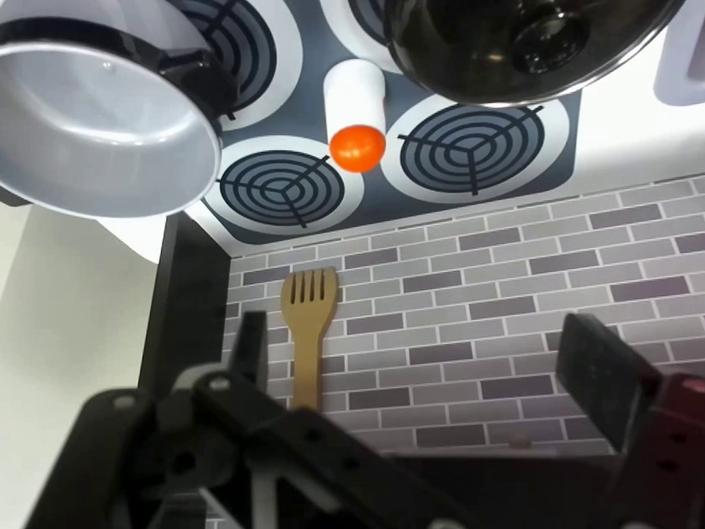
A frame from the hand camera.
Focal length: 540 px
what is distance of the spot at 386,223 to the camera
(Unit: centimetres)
~43 cm
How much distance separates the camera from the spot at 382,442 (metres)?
~0.36 m
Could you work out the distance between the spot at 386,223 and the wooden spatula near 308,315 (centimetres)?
~9 cm
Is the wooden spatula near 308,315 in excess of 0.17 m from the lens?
yes
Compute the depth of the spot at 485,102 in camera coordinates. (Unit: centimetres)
~27 cm
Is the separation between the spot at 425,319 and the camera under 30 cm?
no
